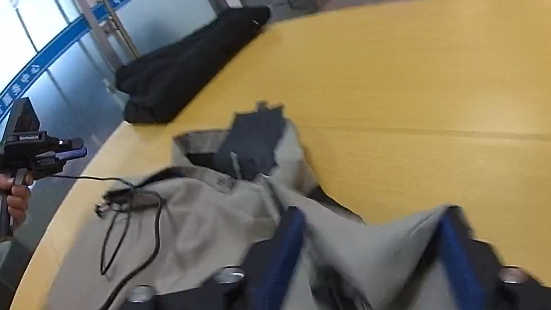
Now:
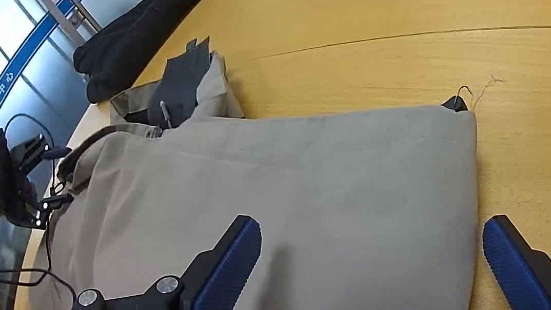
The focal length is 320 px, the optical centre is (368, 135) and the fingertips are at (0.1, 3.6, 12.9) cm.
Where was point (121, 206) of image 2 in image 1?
[191, 247]
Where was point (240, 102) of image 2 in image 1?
[308, 168]
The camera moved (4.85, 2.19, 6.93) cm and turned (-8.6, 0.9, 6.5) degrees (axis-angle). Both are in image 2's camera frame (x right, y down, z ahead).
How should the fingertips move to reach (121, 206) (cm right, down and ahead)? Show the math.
Match in image 1: (191, 247)
Lens distortion: too large to triangulate
Depth: about 19.7 cm
Right of the camera: about -20.0 cm
Down from the camera: about 5.8 cm
Offset = (right, down, depth) - fingertips = (-20.0, 5.8, 19.7) - (0.1, 3.6, 12.9) = (-20.1, 2.2, 6.8) cm
Between the fingers? no
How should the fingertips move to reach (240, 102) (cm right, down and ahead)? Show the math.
Match in image 1: (308, 168)
Lens distortion: too large to triangulate
Depth: about 27.1 cm
Right of the camera: about -11.5 cm
Down from the camera: about -3.0 cm
Offset = (right, down, depth) - fingertips = (-11.5, -3.0, 27.1) - (0.1, 3.6, 12.9) = (-11.6, -6.6, 14.2) cm
Between the fingers? no
